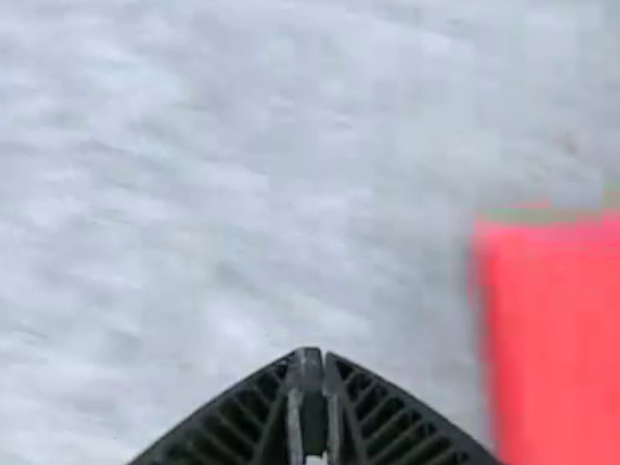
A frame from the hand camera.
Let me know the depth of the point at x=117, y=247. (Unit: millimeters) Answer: 163 mm
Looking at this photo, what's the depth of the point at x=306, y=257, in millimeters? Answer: 168 mm
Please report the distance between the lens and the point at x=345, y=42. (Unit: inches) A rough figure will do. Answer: 6 in
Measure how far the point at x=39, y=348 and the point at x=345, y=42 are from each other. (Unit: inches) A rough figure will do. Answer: 4 in
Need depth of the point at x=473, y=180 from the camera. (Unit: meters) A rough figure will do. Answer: 0.17 m
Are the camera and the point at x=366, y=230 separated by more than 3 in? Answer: Yes
